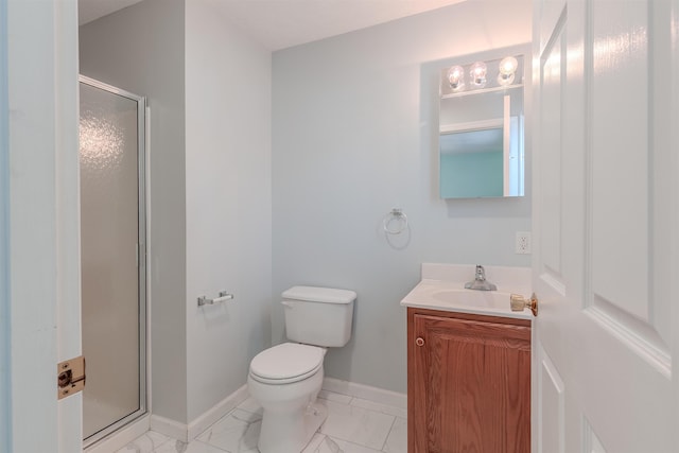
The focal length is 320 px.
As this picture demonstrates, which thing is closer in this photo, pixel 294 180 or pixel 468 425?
pixel 468 425

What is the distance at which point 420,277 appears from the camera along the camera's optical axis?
1955 mm

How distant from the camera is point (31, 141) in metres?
0.46

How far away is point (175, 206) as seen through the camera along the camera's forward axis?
173 cm

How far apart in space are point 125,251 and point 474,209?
6.40 feet

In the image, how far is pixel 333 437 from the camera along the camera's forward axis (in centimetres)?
174

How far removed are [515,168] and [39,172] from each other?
1.87 m

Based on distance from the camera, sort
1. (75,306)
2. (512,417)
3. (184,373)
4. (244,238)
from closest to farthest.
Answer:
(75,306) < (512,417) < (184,373) < (244,238)

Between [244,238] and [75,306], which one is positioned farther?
[244,238]

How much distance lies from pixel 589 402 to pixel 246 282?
1.92 metres

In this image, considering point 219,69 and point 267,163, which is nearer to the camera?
point 219,69

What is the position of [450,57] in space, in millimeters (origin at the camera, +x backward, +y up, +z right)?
(-1865, 984, 647)

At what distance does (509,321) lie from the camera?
1331 mm

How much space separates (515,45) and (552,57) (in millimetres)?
1231

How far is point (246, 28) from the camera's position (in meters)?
2.06

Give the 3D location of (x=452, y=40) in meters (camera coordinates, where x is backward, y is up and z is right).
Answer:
(-1.86, 1.08, 0.66)

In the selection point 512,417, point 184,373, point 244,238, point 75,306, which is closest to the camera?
point 75,306

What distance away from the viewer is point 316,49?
7.25ft

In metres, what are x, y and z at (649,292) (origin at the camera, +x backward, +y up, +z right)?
(-0.35, -0.07, 0.34)

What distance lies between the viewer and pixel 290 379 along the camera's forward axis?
1.52m

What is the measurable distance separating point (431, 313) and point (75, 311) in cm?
128

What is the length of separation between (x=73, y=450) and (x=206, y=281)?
1334mm

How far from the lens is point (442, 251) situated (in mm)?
1901
